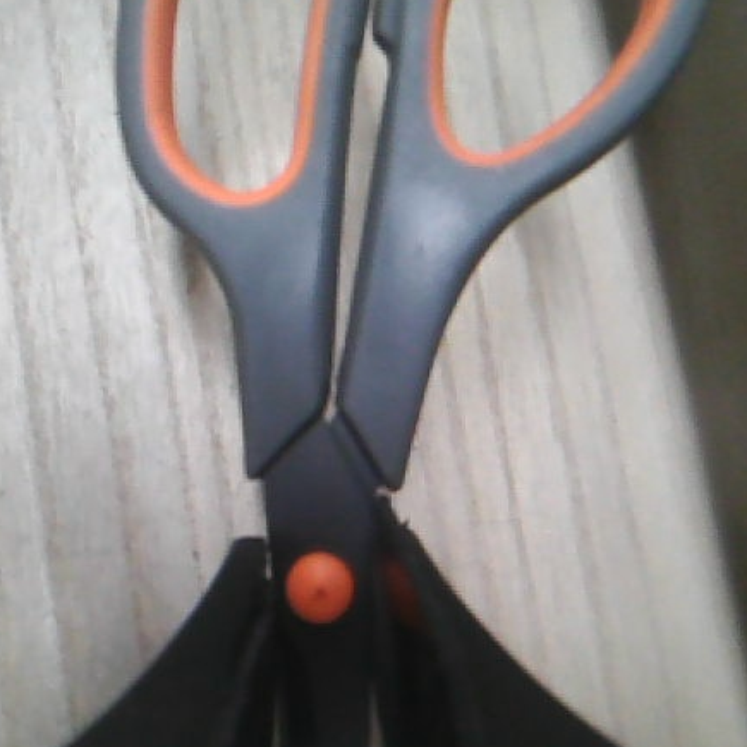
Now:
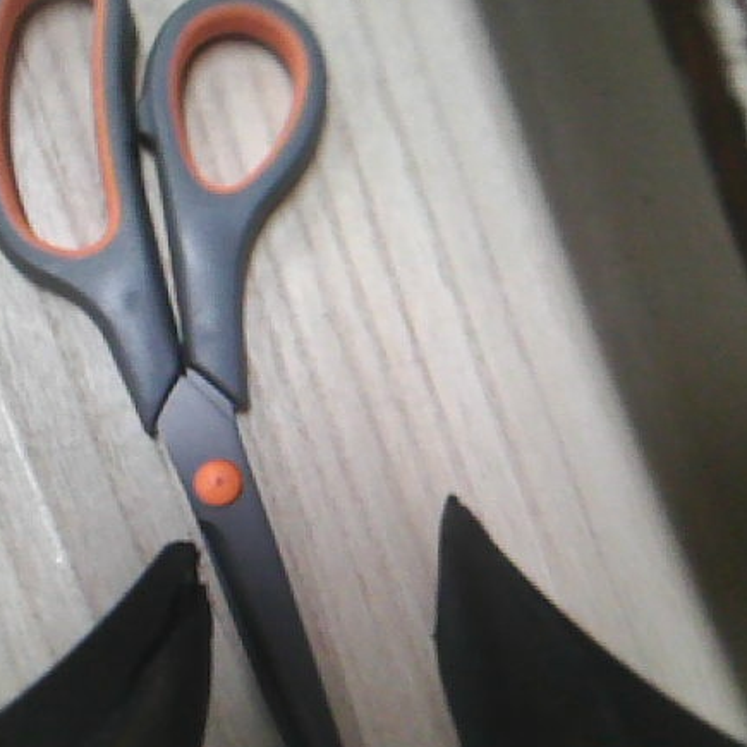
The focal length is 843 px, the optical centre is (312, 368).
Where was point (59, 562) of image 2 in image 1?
[53, 689]
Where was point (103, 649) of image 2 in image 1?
on the gripper
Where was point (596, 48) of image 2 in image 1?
out of view
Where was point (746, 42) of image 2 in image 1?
out of view
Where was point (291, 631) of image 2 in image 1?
out of view
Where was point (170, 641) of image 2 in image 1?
on the gripper
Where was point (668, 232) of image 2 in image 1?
out of view
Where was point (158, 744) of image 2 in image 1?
on the gripper
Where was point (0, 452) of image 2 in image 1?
[15, 542]
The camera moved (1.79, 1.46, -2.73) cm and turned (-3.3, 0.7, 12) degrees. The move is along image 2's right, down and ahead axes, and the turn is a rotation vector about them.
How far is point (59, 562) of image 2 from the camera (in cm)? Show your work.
Match in image 1: (53, 689)
Lens distortion: small
With the camera's turn undone = (53, 689) rotated by (3.3, -0.7, -12) degrees = (114, 682)
Disparity in y = 682 - 562 = 120 px
Pixels from centre = 682 - 368 = 314 px
Depth = (focal length * move down - pixels from centre * move ahead) / disparity = (843 * 1.46 - 314 * (-2.73)) / 120 = (1230.78 - (-857.22)) / 120 = 2088 / 120 = 17.4 cm
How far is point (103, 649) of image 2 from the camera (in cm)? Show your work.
Match in image 1: it moves with the camera, so can't triangulate
Depth ~ 8.5 cm
